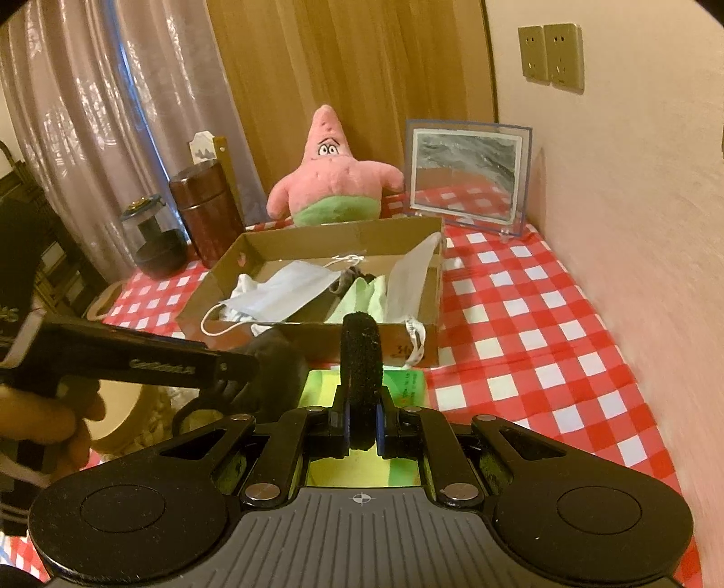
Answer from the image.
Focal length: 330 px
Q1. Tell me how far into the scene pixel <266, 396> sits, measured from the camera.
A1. approximately 27.0 cm

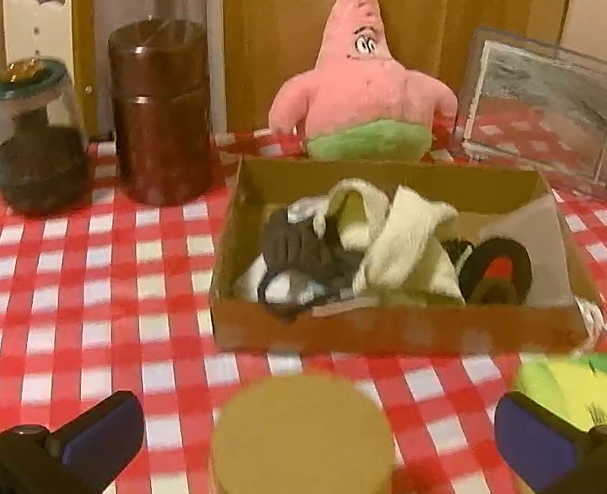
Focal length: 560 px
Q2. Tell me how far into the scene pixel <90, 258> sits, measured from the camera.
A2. approximately 56.0 cm

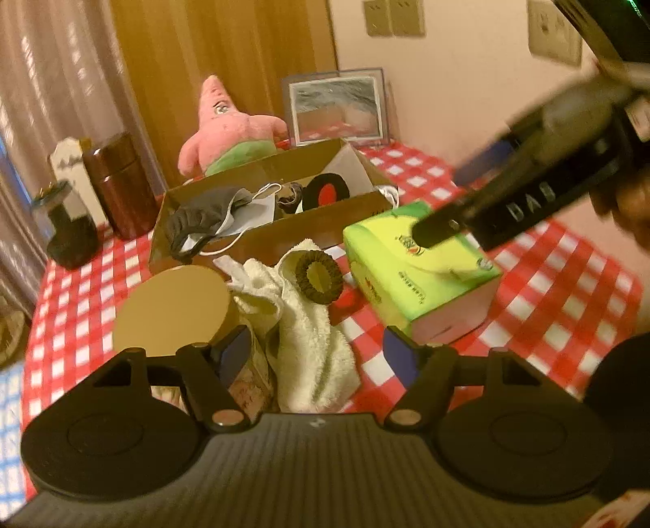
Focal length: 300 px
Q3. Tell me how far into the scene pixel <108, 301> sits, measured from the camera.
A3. approximately 39.2 cm

